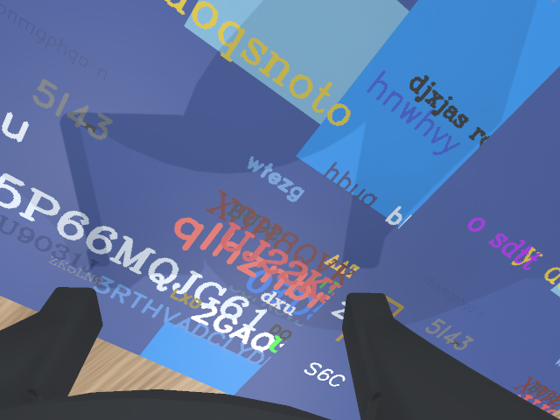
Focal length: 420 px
Q1. the spot at pixel (444, 306) vs the box at (289, 181), which is further away
A1. spot at pixel (444, 306)

Q2. Can you estimate how far the box at (289, 181) is from the spot at pixel (136, 28), in centimeters? Just the number.
A2. 4.6

Q3. Order the spot at pixel (508, 21) and the spot at pixel (221, 240) by distance to the camera: which is closest?
A3. spot at pixel (508, 21)

Q4. Tell me the distance between the camera and the spot at pixel (136, 28). I need it in centimeters. Just the number.
A4. 8.4

Q5. Estimate the camera's range to the spot at pixel (97, 99). I need it in centimeters. Just the number.
A5. 9.0

